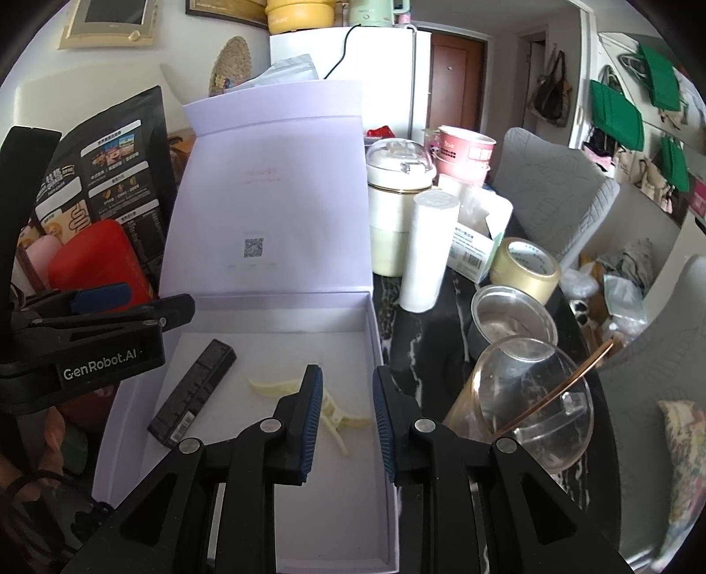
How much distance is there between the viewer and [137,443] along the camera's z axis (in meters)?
0.167

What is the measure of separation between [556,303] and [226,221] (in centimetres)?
44.8

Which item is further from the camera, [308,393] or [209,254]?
[209,254]

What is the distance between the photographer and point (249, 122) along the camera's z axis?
274mm

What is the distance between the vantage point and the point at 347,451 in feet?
0.632

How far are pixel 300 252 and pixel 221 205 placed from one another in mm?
108

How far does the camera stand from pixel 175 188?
0.838 feet

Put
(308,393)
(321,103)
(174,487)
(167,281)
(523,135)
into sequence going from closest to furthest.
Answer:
1. (174,487)
2. (308,393)
3. (167,281)
4. (321,103)
5. (523,135)

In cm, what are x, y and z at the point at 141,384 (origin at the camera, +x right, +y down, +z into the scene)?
(-19.3, 7.8, 19.3)

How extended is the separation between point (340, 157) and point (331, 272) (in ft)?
0.433

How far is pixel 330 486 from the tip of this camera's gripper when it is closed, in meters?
0.114

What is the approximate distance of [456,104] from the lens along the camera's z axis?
2647 millimetres

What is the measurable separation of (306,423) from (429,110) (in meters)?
3.872

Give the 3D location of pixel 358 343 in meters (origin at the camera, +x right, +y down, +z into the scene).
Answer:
(0.011, 0.042, 0.270)

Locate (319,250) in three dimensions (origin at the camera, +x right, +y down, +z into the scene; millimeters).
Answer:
(-25, -47, 247)

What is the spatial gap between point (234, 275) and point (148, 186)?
15.8cm

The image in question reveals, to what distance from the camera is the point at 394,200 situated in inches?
10.49

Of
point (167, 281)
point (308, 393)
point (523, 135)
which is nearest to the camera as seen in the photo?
point (308, 393)

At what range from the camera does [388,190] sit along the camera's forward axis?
0.264 metres

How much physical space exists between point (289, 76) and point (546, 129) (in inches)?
82.79

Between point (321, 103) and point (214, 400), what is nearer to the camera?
point (214, 400)

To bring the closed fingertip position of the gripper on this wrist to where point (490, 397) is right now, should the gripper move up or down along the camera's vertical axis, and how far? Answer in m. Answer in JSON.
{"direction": "down", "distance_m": 0.024}

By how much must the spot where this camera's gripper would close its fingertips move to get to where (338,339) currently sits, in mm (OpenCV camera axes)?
(-10, 2, 144)

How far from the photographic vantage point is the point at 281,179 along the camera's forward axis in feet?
0.856

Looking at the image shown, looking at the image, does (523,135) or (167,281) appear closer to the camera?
(167,281)

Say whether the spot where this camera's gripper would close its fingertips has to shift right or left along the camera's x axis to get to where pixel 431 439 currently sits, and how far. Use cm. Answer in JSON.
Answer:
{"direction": "right", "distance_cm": 2.4}

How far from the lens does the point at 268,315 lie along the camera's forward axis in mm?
261
